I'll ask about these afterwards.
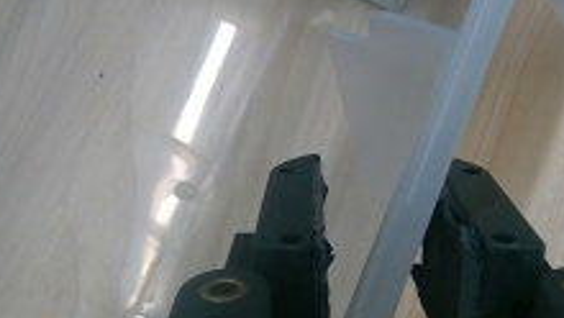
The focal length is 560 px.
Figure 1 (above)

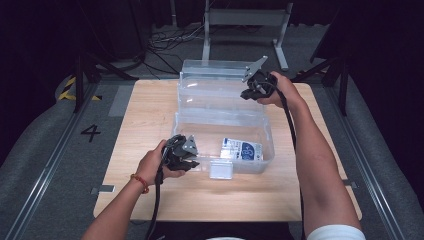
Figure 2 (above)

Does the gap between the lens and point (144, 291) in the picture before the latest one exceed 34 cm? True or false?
False
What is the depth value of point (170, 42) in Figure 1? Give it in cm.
19.8 cm
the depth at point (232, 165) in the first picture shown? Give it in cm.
18.0 cm
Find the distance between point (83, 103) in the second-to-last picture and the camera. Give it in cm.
19.8 cm
